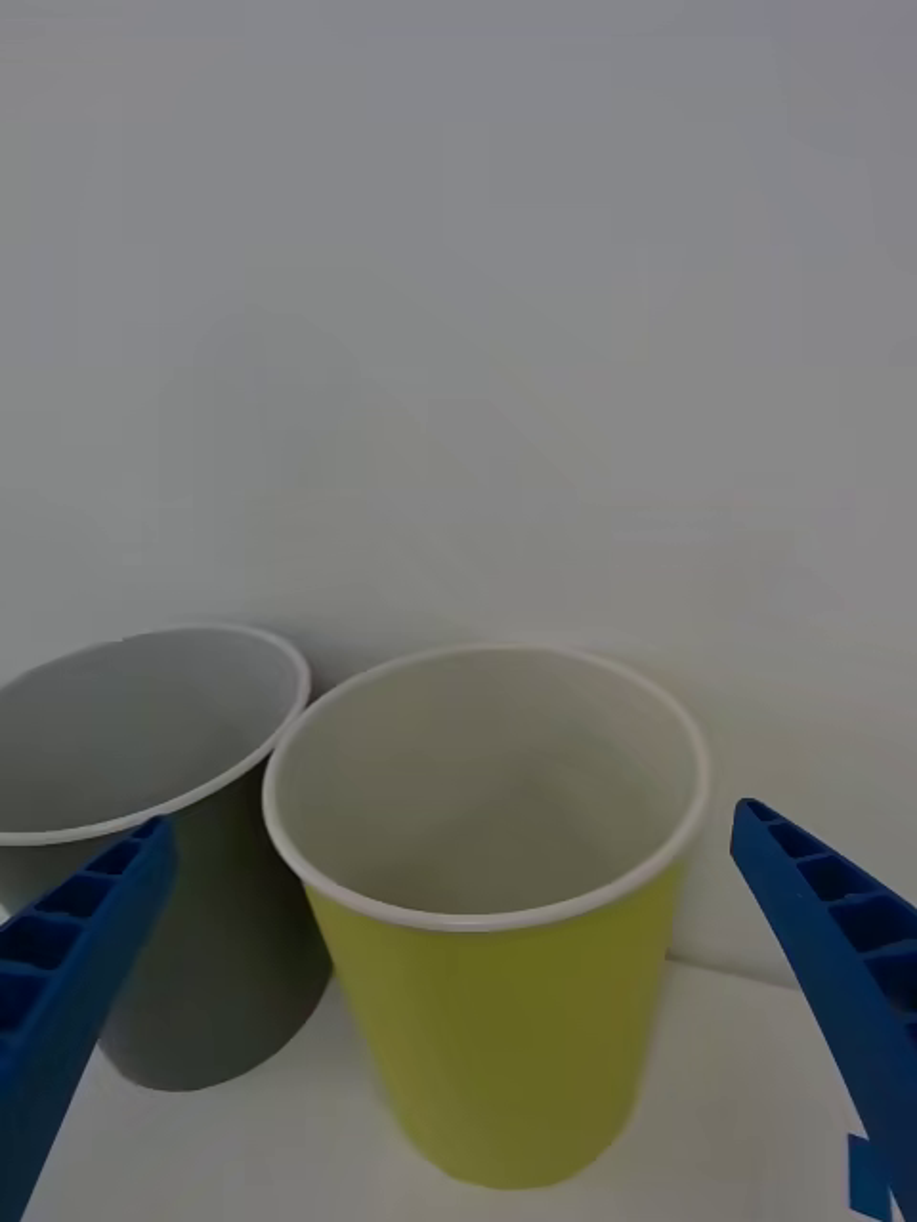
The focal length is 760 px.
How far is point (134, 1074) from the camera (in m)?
0.450
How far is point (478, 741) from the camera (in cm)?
46.2
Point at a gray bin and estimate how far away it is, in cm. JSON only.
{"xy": [201, 963], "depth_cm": 39.8}
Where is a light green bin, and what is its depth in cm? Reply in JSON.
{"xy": [509, 1041], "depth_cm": 31.4}
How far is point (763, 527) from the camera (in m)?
0.366
